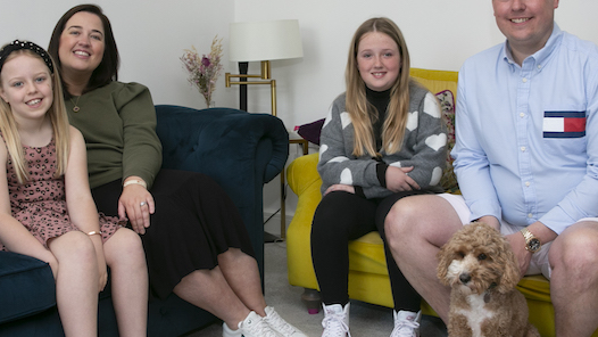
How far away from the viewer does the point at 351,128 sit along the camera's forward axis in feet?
7.43

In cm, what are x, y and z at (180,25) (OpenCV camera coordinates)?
(-60, -73, 356)

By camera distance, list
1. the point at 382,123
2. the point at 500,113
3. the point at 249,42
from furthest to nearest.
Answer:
the point at 249,42 → the point at 382,123 → the point at 500,113

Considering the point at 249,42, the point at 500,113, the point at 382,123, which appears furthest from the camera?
the point at 249,42

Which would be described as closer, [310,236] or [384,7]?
[310,236]

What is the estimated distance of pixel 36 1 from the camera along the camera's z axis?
9.36 feet

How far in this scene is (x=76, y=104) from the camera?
7.32 ft

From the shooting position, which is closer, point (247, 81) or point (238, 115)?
point (238, 115)

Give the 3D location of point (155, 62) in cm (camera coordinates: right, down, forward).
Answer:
(-70, -52, 342)

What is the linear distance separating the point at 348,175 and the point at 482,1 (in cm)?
131

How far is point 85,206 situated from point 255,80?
2027 mm

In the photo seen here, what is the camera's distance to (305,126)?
10.8ft

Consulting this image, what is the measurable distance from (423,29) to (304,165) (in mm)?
1052

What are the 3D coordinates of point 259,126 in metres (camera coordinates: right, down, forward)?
(-0.13, -0.14, 2.30)

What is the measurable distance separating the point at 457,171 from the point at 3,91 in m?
1.27

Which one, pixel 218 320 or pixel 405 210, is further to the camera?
pixel 218 320

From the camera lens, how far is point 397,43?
2.22 metres

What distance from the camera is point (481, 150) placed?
2.02 meters

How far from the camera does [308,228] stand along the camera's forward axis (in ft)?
7.80

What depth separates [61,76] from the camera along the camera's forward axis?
2.24 meters

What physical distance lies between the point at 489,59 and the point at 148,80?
74.8 inches

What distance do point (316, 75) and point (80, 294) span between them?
2193 mm

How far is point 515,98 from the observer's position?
190 cm
